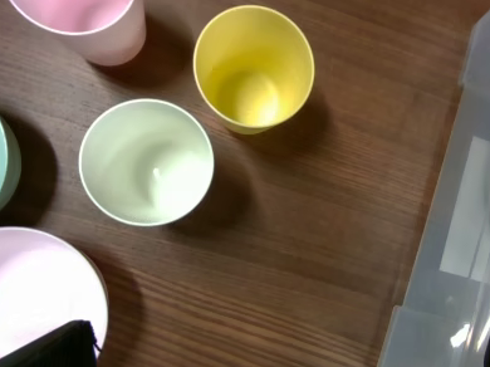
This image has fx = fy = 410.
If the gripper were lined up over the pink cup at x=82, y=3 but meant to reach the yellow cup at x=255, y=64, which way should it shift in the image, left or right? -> right
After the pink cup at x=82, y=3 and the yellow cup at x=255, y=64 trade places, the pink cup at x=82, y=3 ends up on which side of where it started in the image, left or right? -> right
